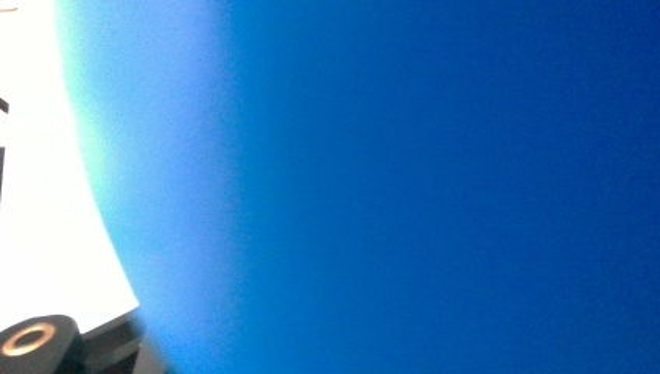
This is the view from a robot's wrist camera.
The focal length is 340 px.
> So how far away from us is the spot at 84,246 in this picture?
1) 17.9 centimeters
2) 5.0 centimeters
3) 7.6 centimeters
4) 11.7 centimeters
1) 17.9 centimeters
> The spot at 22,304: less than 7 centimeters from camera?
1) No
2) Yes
1) No
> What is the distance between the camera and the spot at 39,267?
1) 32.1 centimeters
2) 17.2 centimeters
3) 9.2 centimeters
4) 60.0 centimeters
2) 17.2 centimeters
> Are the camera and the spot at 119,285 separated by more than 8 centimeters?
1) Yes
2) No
1) Yes
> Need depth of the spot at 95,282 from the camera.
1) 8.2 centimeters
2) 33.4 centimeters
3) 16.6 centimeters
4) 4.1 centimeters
3) 16.6 centimeters
